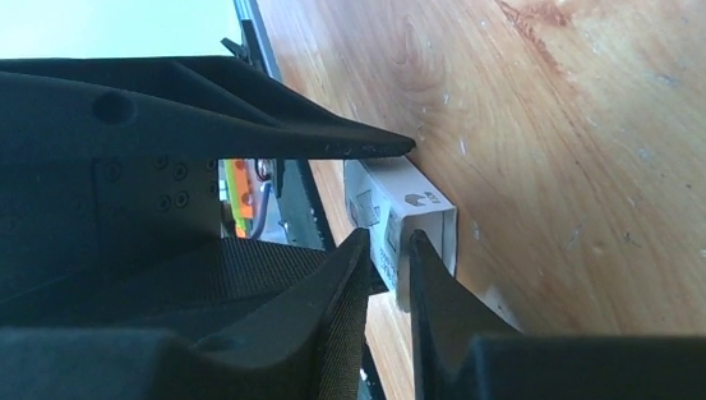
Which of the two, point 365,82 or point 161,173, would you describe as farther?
point 365,82

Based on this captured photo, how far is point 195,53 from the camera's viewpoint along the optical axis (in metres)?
0.810

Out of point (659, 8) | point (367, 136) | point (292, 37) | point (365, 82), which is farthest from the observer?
point (292, 37)

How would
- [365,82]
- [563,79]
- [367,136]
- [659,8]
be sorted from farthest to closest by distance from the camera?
1. [365,82]
2. [367,136]
3. [563,79]
4. [659,8]

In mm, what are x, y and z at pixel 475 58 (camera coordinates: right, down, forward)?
(28, -32, 122)

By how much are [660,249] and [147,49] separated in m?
0.814

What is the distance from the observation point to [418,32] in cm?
15.2

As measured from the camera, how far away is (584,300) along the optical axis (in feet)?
0.319

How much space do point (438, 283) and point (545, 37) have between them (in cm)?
4.9

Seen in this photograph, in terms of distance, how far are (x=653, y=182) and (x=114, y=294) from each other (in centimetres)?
15.0

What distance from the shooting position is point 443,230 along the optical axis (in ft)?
0.483

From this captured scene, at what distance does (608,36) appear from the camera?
0.079 m

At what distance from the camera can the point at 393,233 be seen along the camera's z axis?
149 mm

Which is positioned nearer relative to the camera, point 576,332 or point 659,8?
point 659,8

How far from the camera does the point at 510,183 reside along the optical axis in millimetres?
115

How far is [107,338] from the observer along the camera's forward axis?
0.036m

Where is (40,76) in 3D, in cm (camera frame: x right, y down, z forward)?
(-7.7, -3.1, 14.2)

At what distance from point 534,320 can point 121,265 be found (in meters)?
0.128

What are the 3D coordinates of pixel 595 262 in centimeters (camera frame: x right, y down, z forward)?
(4.2, 1.1, 9.2)

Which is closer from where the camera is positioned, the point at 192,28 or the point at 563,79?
the point at 563,79

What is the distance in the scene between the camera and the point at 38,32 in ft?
2.406

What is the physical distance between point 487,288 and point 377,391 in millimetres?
161

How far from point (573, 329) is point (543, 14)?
59 millimetres
